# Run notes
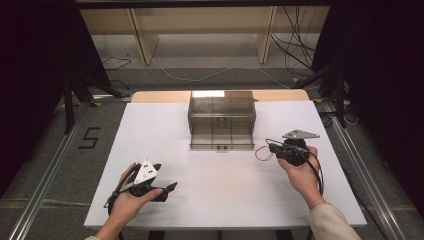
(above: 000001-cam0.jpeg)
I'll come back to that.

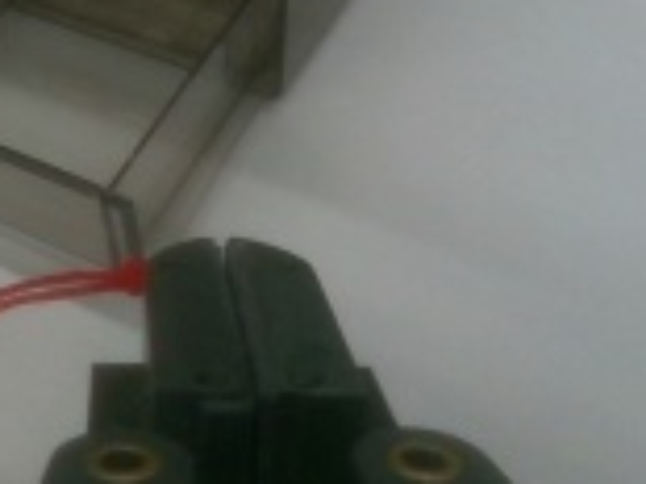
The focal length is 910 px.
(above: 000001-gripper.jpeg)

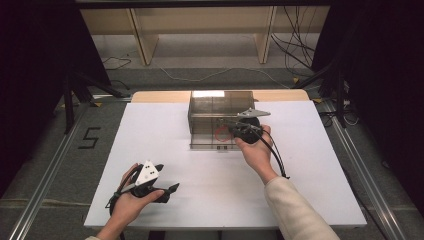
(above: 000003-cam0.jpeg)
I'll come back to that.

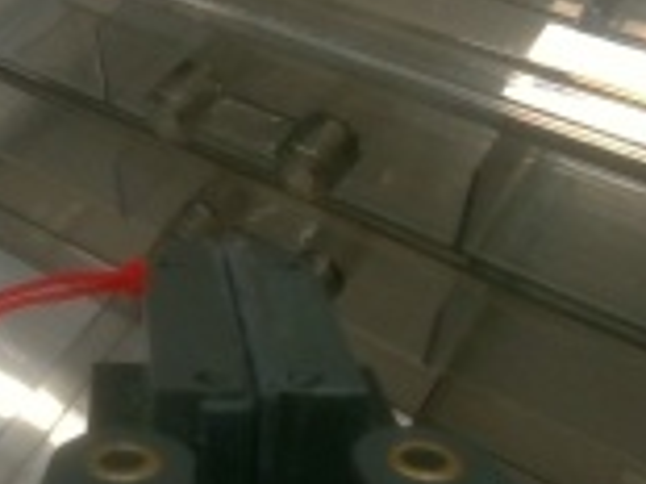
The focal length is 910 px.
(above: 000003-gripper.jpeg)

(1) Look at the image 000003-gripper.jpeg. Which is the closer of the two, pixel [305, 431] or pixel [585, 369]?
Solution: Looks like pixel [305, 431].
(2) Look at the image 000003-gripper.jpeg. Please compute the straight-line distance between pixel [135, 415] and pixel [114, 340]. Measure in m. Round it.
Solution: ~0.14 meters
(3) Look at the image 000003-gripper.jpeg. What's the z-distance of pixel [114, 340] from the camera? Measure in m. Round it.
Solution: I'd say 0.22 meters.
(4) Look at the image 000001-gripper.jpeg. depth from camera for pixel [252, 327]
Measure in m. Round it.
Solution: Depth: 0.09 meters.
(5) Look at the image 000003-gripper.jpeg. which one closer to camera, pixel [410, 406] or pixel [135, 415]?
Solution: Should be pixel [135, 415].
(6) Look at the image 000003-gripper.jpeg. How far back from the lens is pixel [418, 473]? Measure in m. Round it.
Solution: The depth is 0.07 meters.
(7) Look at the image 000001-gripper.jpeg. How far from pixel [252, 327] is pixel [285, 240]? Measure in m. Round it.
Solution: Approximately 0.12 meters.
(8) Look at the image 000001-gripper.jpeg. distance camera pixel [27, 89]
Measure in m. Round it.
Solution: Pixel [27, 89] sits about 0.23 meters away.
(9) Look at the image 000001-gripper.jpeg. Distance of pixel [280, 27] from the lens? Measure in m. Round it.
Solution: Somewhere near 0.21 meters.
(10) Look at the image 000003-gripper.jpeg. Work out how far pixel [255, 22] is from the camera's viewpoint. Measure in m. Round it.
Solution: Somewhere near 0.14 meters.
